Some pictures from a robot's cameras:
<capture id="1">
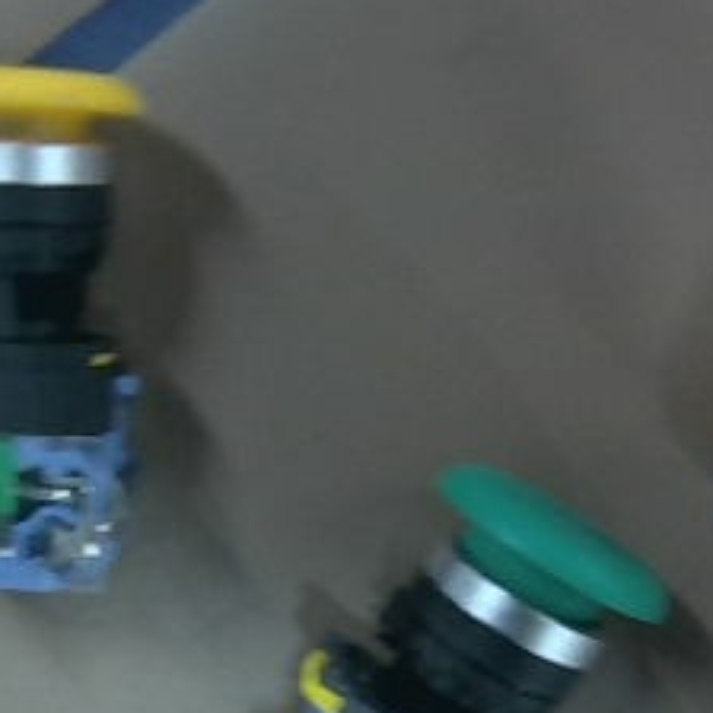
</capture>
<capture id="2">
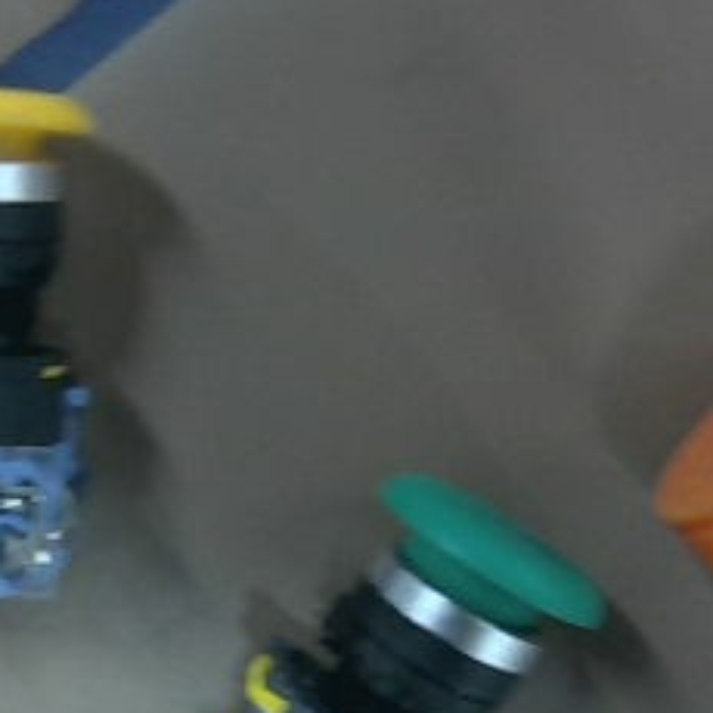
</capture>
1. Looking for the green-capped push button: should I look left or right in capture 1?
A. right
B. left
A.
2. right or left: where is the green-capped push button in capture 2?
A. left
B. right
B.
